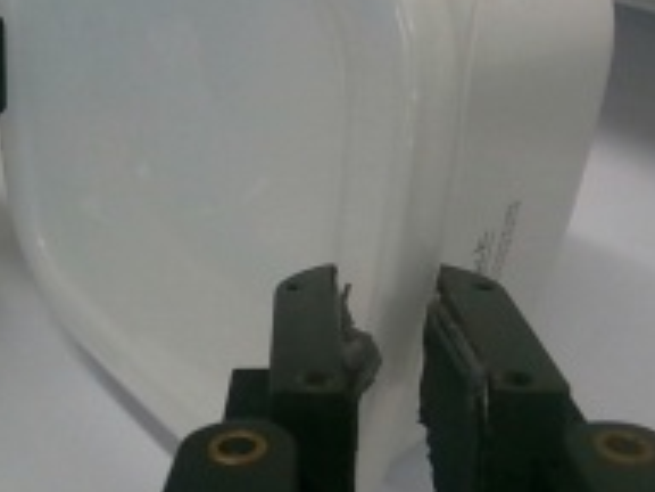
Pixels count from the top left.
Operator: From where this photo was taken, how far away is the point at <414, 104> in centimetres?
Robot: 9.3 centimetres
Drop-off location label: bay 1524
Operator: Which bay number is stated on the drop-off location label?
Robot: Bay 1524.
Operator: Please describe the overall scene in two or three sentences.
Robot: The two dark jaws of a gripper extend from the bottom of the view towards a large, pale object with rounded corners. The object stands on a light surface, and small dark printing is visible on its side. The image is slightly blurred, and the colours are muted.
Operator: What's nearer the camera in this picture, the point at <639, 11> or the container located at <247, 117>?
Robot: The container located at <247, 117>
Operator: what is distance between the container located at <247, 117> and the point at <639, 11>
(Unit: centimetres)
Robot: 14.0 centimetres
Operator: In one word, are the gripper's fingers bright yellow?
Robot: Black.
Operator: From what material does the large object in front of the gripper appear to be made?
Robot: Pale, smooth plastic.
Operator: Can you tell how far the point at <646, 339> is from the camera in centimetres?
Robot: 16.7 centimetres
